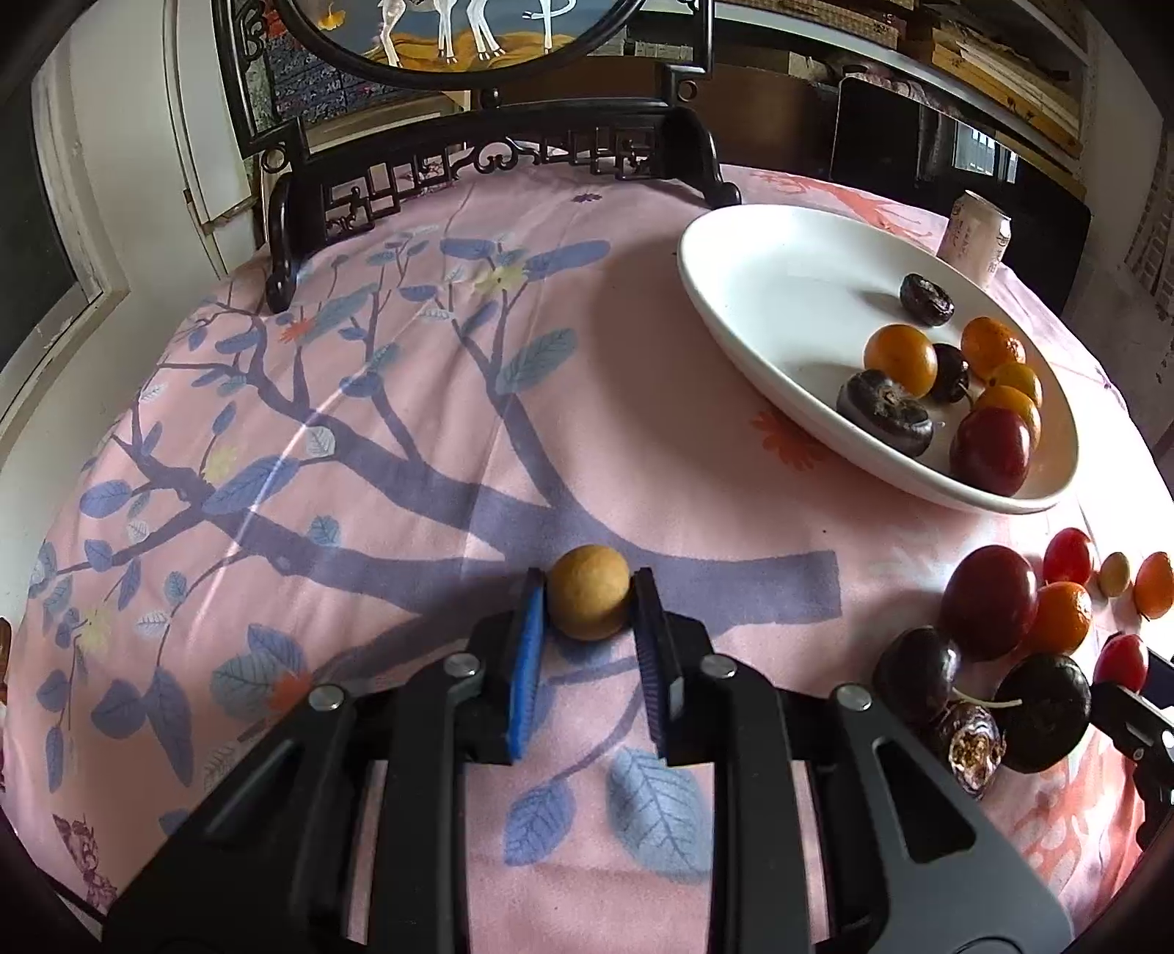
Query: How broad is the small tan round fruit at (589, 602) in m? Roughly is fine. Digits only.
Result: 0.02
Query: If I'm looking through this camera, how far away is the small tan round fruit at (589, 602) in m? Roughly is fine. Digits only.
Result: 0.11
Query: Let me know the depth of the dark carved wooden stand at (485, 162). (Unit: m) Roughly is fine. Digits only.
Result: 0.31
